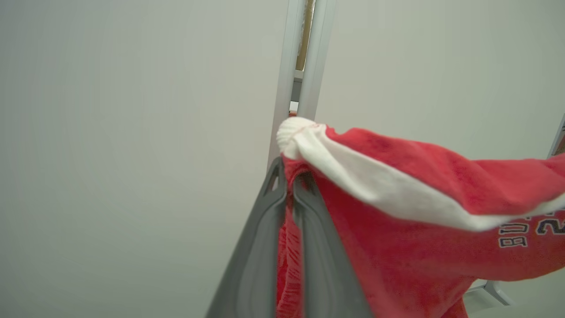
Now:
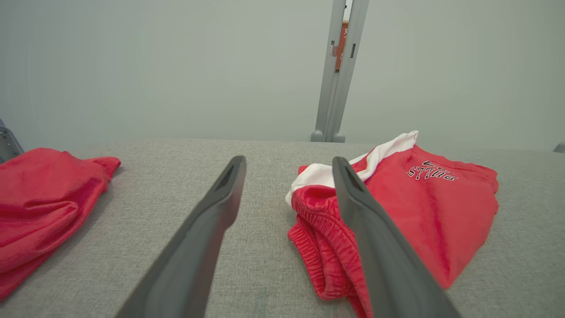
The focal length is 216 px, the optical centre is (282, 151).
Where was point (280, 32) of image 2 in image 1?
[214, 181]
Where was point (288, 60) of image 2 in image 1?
[222, 209]
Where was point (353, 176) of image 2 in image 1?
on the gripper
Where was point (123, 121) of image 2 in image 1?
out of view
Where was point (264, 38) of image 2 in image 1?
[192, 186]
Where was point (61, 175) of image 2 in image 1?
out of view
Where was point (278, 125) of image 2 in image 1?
[208, 282]
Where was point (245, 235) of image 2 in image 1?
out of view
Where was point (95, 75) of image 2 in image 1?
out of view
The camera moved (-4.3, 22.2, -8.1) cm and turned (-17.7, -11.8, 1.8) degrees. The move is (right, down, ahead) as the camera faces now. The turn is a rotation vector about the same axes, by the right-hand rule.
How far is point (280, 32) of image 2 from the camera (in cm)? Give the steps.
In image 1: (214, 181)
Lens distortion: small
Without the rotation = (214, 181) rotated by (17.7, 11.8, -1.8) degrees = (261, 115)
Disparity in y = 115 - 32 = 83 px
Pixels from centre = 115 - 151 = -36 px
Depth = (focal length * move down - pixels from centre * move ahead) / disparity = (216 * 22.2 - (-36) * (-8.1)) / 83 = (4795.2 - 291.6) / 83 = 4503.6 / 83 = 54.3 cm
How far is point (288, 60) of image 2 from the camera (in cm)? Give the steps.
In image 1: (222, 209)
Lens distortion: small
Without the rotation = (222, 209) rotated by (17.7, 11.8, -1.8) degrees = (270, 141)
Disparity in y = 141 - 60 = 81 px
Pixels from centre = 141 - 151 = -10 px
Depth = (focal length * move down - pixels from centre * move ahead) / disparity = (216 * 22.2 - (-10) * (-8.1)) / 81 = (4795.2 - 81) / 81 = 4714.2 / 81 = 58.2 cm
